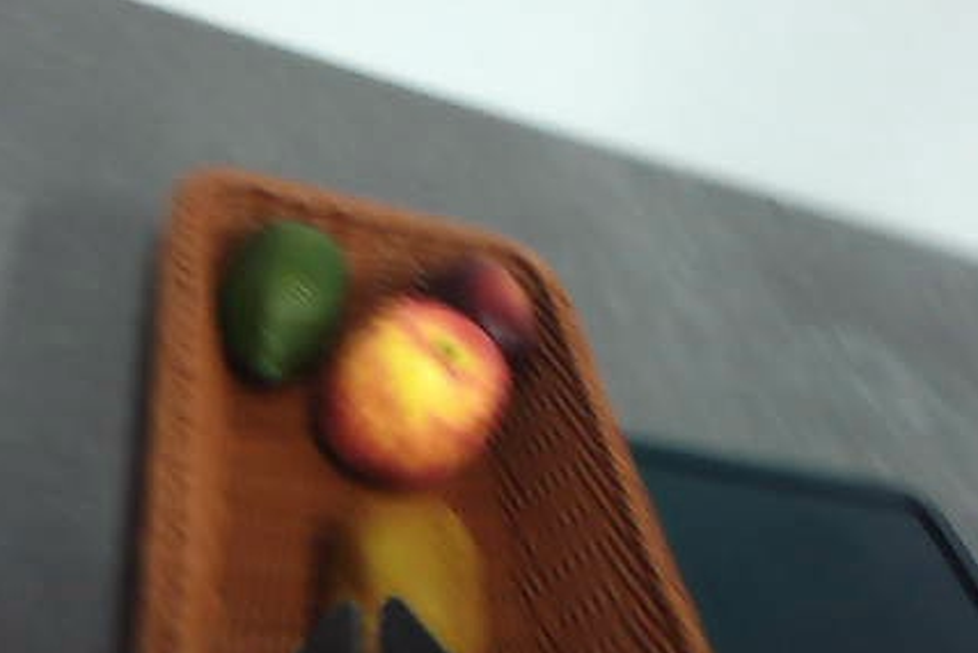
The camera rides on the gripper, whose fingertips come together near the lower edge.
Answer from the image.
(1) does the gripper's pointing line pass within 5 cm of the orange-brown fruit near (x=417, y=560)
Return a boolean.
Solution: False
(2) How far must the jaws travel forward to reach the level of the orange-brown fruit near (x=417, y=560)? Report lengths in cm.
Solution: That'd be 19.9 cm.
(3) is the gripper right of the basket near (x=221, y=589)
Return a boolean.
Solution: True
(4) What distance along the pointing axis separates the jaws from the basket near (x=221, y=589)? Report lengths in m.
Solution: 0.214 m ahead.
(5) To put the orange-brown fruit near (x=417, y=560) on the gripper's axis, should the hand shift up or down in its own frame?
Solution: It's down in the gripper's frame.
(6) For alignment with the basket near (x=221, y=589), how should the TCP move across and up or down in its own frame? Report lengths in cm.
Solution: Move 5.5 cm left and 12.7 cm down.
